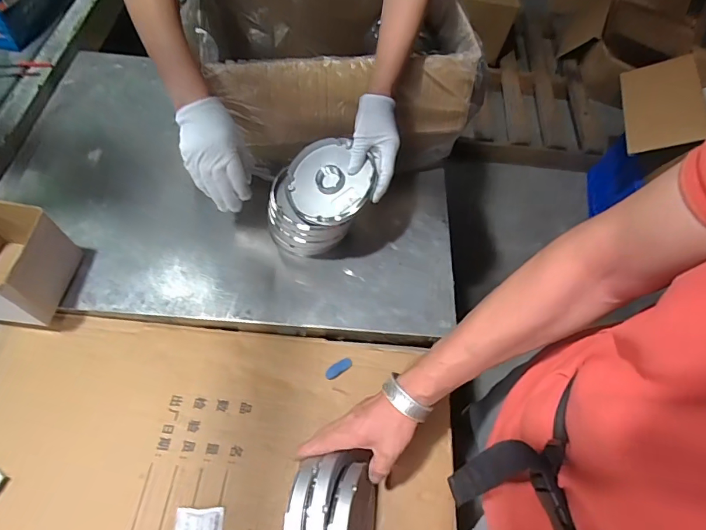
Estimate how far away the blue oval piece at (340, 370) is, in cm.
65.2
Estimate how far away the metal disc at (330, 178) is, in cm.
65.4
